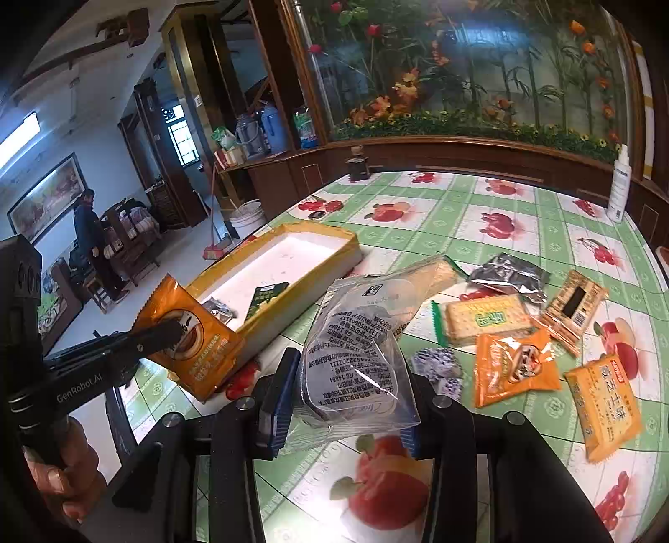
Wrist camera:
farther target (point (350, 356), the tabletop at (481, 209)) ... the tabletop at (481, 209)
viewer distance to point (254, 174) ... 65 inches
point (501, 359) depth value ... 7 inches
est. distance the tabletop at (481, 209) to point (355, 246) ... 10 inches
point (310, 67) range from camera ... 43 inches
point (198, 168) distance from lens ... 139 inches
